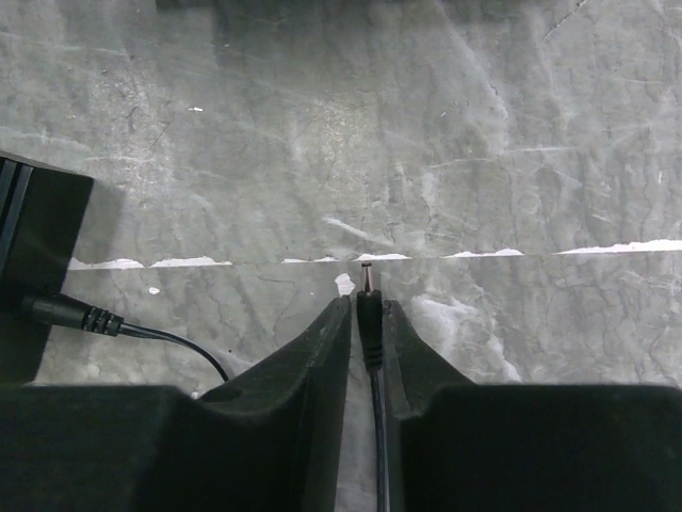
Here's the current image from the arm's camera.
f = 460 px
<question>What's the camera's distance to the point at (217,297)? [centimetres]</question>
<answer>15.4 cm</answer>
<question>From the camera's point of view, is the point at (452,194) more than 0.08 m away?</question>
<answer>yes</answer>
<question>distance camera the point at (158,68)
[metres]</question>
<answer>0.150 m</answer>
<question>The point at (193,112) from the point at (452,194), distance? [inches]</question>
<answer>3.5 in</answer>
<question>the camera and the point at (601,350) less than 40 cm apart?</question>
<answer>yes</answer>
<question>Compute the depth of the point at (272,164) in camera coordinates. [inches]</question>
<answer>6.0 in</answer>
